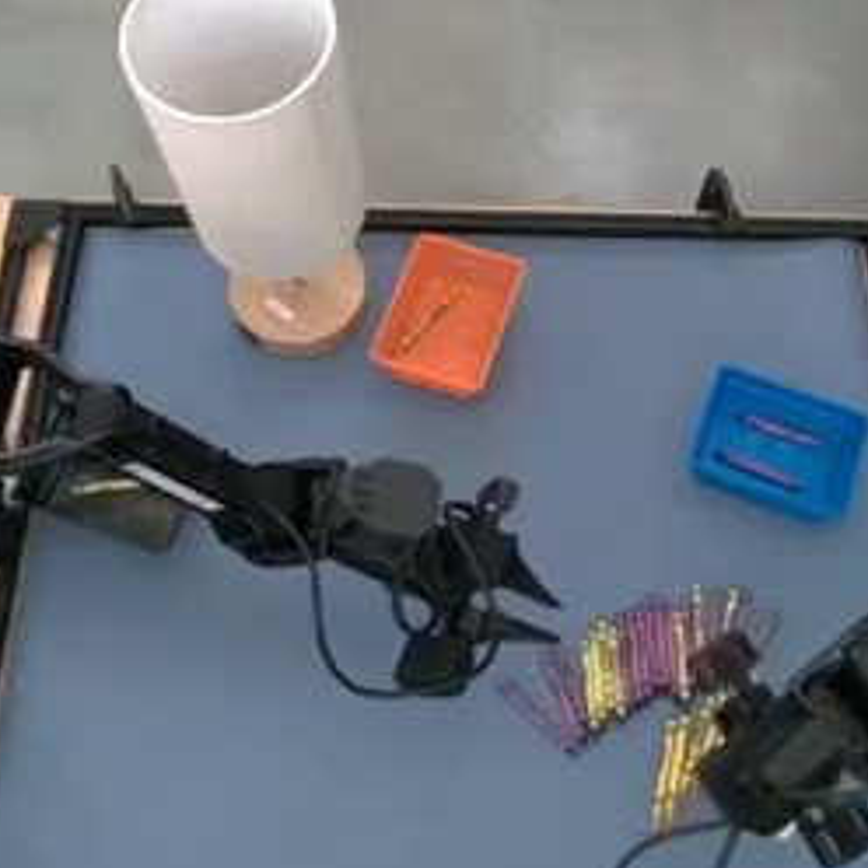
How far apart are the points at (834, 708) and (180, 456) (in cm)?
46.4
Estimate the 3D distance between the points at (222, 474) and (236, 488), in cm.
1.7
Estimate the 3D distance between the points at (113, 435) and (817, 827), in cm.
56.5
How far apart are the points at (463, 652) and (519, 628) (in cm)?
6.4
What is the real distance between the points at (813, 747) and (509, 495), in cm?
31.4
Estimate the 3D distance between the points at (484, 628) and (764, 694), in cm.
22.2
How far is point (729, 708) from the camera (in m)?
0.85
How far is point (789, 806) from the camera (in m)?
0.69
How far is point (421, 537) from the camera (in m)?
0.88
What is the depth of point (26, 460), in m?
0.71
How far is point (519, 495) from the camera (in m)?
0.92
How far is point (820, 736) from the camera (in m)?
0.71
